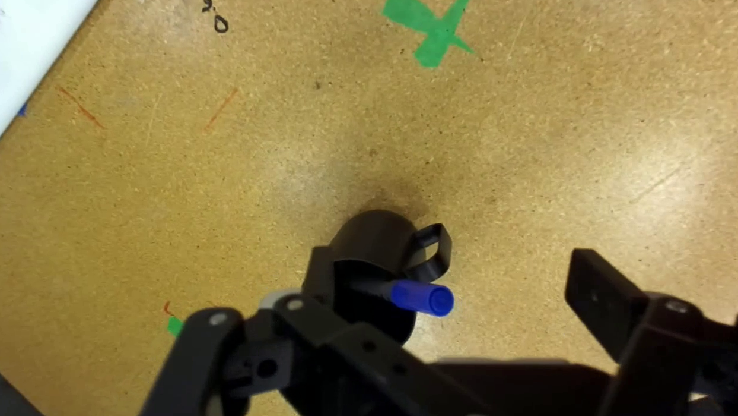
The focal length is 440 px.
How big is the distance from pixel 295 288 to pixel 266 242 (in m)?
0.056

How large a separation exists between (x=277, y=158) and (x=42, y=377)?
0.503 meters

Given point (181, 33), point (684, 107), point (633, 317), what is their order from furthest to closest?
point (181, 33)
point (684, 107)
point (633, 317)

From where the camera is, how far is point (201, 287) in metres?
0.471

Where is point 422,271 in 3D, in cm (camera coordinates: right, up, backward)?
(3.6, -4.3, -29.3)

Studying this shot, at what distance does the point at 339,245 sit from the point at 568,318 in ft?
0.710

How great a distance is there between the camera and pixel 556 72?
31.5cm

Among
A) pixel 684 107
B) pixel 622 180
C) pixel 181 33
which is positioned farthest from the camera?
pixel 181 33

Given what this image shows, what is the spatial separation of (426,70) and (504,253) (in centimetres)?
16.6

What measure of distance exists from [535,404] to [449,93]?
28.5cm

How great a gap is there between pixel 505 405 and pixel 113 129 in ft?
1.480

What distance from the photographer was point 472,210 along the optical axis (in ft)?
1.200

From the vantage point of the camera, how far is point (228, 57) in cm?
37.1

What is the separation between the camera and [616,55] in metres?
0.303

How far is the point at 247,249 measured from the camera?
0.437m

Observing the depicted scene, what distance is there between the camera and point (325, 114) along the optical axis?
1.205 feet

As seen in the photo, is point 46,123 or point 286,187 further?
point 46,123

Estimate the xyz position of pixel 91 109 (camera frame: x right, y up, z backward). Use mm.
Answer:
(-266, 95, -421)

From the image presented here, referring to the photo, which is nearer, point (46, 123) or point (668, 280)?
point (668, 280)

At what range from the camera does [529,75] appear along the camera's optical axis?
320 millimetres

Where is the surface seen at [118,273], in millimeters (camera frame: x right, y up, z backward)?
(-282, -74, -493)

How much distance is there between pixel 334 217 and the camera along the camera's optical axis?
1.311 feet
